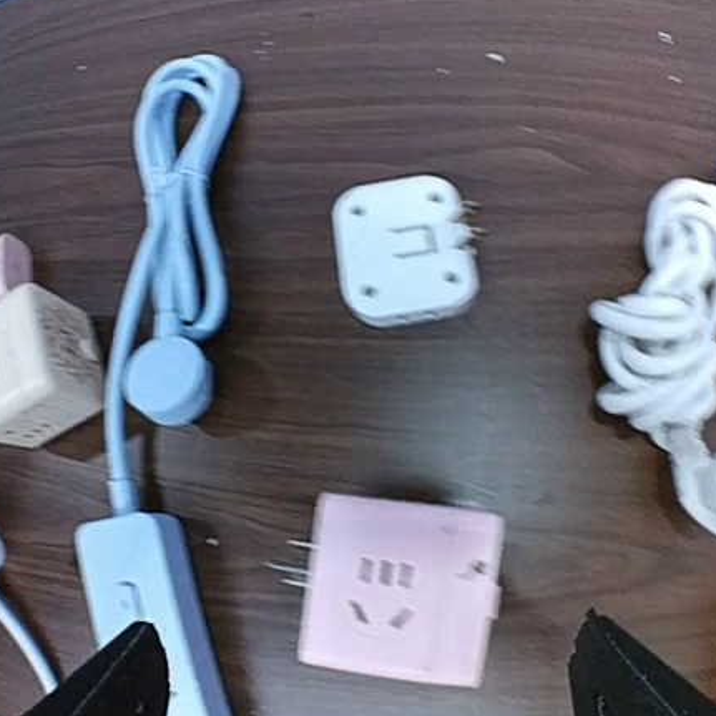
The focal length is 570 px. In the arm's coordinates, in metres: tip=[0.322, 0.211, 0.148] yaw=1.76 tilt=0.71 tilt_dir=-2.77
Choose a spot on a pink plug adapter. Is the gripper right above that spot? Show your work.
Pink plug adapter: at (402, 597)
Going straight down, the gripper lands at: (408, 597)
Offset right in the image ≈ -0.001 m
Offset up in the image ≈ 0.000 m
Image right, in the arm's axes = (cos(yaw), sin(yaw)) = (cos(1.76), sin(1.76)) = (-0.188, 0.982)
Image up, in the arm's axes = (-sin(yaw), cos(yaw)) = (-0.982, -0.188)
Move = offset right × image right + offset up × image up = -0.001 × (-0.188, 0.982) + 0.000 × (-0.982, -0.188) = (0.000, -0.001) m
Target = tip + move = (0.322, 0.211) + (0.000, -0.001) = (0.322, 0.210) m
Length of the move = √(0.000² + (-0.001)²) = 0.001 m
Lined up (within 0.02 m)? 0.001 < 0.02, so yes
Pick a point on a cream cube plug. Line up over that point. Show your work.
Cream cube plug: at (25, 359)
Going straight down, the gripper lands at: (408, 597)
Offset right in the image ≈ -0.158 m
Offset up in the image ≈ 0.087 m
Image right, in the arm's axes = (cos(yaw), sin(yaw)) = (cos(1.76), sin(1.76)) = (-0.188, 0.982)
Image up, in the arm's axes = (-sin(yaw), cos(yaw)) = (-0.982, -0.188)
Move = offset right × image right + offset up × image up = -0.158 × (-0.188, 0.982) + 0.087 × (-0.982, -0.188) = (-0.056, -0.172) m
Target = tip + move = (0.322, 0.211) + (-0.056, -0.172) = (0.266, 0.039) m
Length of the move = √((-0.056)² + (-0.172)²) = 0.181 m
Lined up to begin with (within 0.02 m)? 0.181 ≥ 0.02, so no
